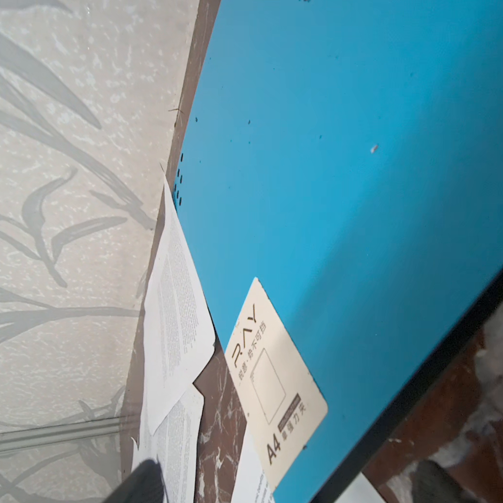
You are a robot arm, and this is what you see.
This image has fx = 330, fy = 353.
If you cut the picture in two and binned the half without the part of the blue cover at (x=487, y=90), which half, right or left, did you bin? left
In a left-to-right scan of the image, is the blue cover at (x=487, y=90) met before or after the midpoint? after
